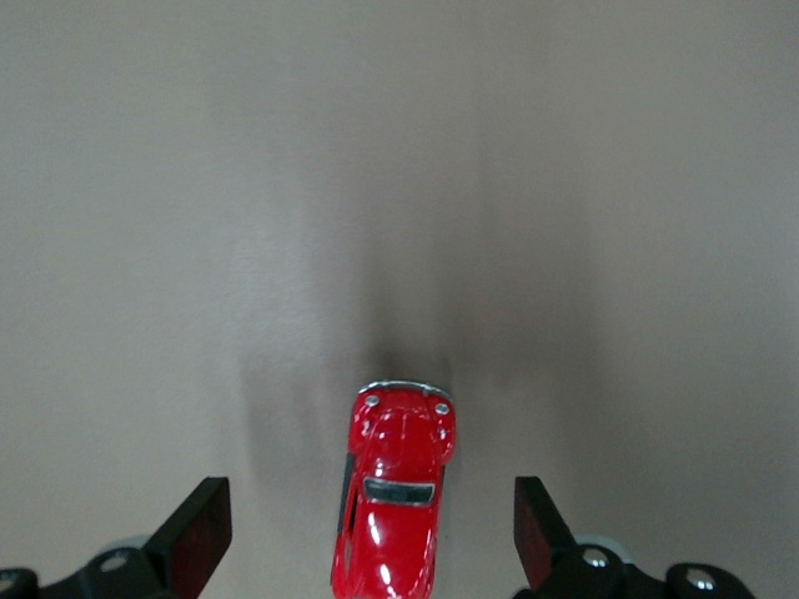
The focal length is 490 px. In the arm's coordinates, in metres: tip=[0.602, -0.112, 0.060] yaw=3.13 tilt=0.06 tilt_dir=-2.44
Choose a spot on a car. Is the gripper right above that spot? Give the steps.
Car: at (401, 443)
Where the gripper would land: (374, 462)
Error right in the picture: about 0.011 m
Error up in the picture: about 0.006 m
Picture right, in the arm's axes = (cos(yaw), sin(yaw)) = (cos(3.13), sin(3.13)) = (-1.000, 0.012)
Picture up, in the arm's axes = (-sin(yaw), cos(yaw)) = (-0.012, -1.000)
Move = error right * picture right + error up * picture up = 0.011 * (-1.000, 0.012) + 0.006 * (-0.012, -1.000) = (-0.011, -0.006) m
New position = tip + move = (0.602, -0.112) + (-0.011, -0.006) = (0.591, -0.118) m
Length of the move = sqrt((-0.011)^2 + (-0.006)^2) = 0.013 m
Lined up (within 0.02 m)? 0.013 < 0.02, so yes
